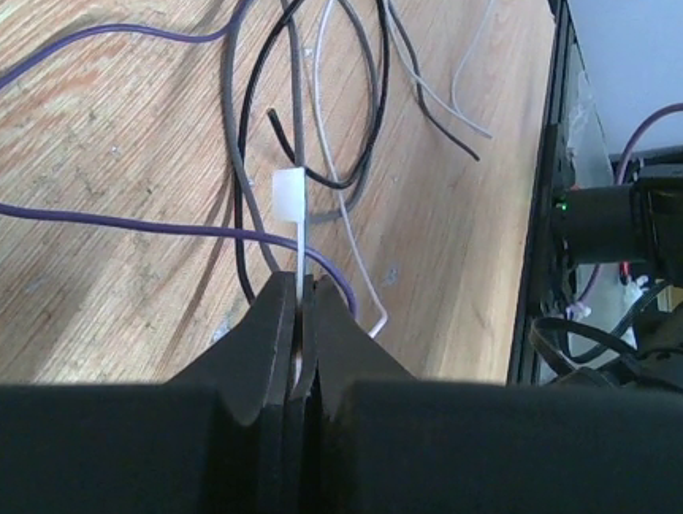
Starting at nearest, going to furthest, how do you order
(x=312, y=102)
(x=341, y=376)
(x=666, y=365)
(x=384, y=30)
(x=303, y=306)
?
(x=341, y=376) → (x=303, y=306) → (x=312, y=102) → (x=666, y=365) → (x=384, y=30)

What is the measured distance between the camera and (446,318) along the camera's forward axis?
34.3 centimetres

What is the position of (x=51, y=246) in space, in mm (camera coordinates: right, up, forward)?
(-69, 2, 142)

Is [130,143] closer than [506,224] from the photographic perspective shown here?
Yes

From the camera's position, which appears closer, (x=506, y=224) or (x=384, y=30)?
(x=384, y=30)

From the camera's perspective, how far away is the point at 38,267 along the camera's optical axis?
0.14 metres

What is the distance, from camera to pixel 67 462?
0.03 m

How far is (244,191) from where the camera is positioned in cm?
20.1

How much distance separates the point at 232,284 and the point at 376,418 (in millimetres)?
166

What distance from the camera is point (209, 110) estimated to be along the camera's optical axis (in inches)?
7.56

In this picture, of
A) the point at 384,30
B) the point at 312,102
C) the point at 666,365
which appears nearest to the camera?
the point at 312,102

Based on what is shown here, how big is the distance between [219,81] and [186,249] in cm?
5.8

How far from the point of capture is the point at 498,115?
454mm

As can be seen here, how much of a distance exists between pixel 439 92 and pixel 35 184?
0.27 metres

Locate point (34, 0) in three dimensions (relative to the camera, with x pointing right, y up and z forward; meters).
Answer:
(-0.074, 0.062, 0.141)

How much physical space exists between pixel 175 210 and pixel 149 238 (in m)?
0.01

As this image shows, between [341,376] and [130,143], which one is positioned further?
[130,143]

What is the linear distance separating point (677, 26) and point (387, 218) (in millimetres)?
594

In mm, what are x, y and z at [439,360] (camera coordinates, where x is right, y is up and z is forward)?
(51, -54, 332)

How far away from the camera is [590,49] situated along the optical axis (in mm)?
757

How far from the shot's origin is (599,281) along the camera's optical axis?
2.033 ft

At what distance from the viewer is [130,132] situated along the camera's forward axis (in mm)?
165

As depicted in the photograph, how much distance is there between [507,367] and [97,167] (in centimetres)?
33.8
